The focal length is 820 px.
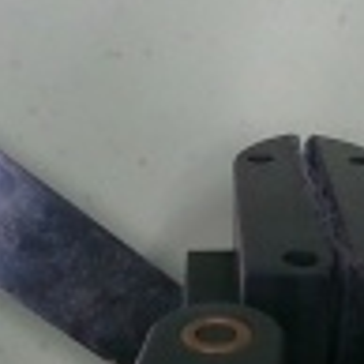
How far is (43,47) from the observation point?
0.113 m

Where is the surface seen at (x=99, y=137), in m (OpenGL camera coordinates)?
(-0.011, 0.006, -0.111)

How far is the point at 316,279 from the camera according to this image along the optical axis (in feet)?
0.256

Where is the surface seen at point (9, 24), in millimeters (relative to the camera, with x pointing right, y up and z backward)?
(-23, 21, -113)

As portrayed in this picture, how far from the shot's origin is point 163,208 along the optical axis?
0.361 feet

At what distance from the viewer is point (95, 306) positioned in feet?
0.354

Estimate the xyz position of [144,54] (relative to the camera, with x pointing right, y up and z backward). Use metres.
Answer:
(-0.005, 0.017, -0.113)

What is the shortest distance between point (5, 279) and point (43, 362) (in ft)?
0.039

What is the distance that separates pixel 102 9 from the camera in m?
0.114

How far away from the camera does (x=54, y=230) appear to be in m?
0.109

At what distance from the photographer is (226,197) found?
11.0cm

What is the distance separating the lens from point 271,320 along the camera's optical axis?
2.97 inches

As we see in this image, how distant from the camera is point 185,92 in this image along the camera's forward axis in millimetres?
112
